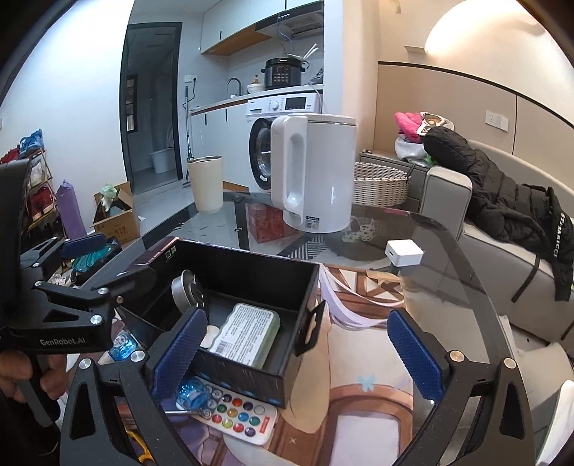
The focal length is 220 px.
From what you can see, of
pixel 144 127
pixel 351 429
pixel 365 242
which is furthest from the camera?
pixel 144 127

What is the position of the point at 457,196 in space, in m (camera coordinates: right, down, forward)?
(0.570, -0.183, 0.616)

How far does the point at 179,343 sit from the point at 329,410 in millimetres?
144

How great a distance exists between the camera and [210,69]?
1799mm

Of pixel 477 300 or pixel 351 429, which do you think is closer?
pixel 351 429

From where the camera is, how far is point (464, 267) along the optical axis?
1.077ft

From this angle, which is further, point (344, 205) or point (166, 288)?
point (344, 205)

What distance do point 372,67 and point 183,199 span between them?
193.6 centimetres

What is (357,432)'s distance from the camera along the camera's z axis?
0.422 feet

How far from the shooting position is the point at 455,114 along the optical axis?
94.1cm

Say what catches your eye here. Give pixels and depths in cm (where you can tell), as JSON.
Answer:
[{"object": "pale green labelled case", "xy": [248, 333], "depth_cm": 19.6}, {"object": "beige cup", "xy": [206, 182], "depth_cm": 44.3}, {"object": "black open box", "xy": [250, 276], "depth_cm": 23.3}, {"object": "small white cube", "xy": [403, 252], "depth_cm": 32.3}, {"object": "white kettle", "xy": [316, 176], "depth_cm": 36.7}, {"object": "glass table", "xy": [430, 229]}]

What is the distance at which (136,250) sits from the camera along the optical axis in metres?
0.353

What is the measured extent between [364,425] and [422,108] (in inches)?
63.92

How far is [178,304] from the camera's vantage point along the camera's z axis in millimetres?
201

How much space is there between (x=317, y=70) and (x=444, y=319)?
1.640 meters

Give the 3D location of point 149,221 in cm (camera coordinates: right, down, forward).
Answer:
(-118.3, -21.4, 146.8)

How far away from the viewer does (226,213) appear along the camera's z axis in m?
0.486

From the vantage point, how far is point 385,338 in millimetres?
213
